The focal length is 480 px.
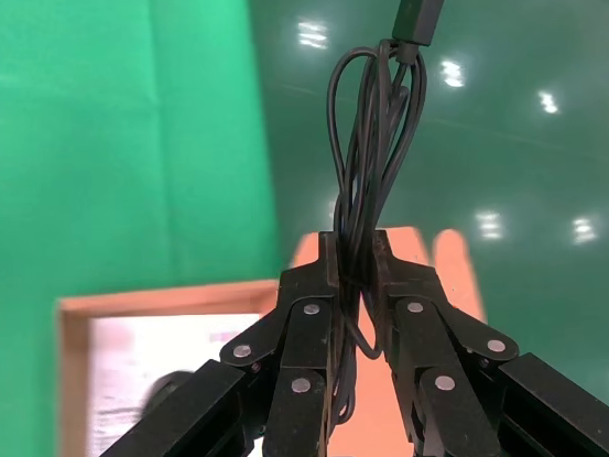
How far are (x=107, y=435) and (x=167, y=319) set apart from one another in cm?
9.6

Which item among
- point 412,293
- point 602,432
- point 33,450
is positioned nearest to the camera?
point 602,432

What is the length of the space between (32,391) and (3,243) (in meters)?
0.115

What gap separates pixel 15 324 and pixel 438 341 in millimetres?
358

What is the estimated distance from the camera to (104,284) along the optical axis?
15.65 inches

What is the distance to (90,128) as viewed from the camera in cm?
44.1

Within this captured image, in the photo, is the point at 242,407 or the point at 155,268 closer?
the point at 242,407

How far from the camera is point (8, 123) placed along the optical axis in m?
0.409

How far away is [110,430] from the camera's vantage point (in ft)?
1.185

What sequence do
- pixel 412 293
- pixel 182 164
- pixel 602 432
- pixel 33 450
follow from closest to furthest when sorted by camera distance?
1. pixel 602 432
2. pixel 412 293
3. pixel 33 450
4. pixel 182 164

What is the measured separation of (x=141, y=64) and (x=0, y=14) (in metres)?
0.120

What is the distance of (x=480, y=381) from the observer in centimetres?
9.8

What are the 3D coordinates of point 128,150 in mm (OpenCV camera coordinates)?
(-161, -72, 449)

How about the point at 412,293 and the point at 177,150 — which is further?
the point at 177,150

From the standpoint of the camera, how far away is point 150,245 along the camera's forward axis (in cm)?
42.6

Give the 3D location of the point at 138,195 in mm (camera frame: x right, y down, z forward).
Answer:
(-149, -29, 438)

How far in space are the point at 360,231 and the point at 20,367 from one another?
1.041ft

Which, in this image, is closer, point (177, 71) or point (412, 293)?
point (412, 293)

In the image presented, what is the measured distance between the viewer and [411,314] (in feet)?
0.357

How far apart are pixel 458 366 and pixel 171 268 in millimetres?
367

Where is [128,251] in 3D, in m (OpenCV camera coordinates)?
(-0.150, 0.020, 0.416)

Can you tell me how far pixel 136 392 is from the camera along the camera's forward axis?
0.377 metres

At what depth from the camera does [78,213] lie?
410 mm
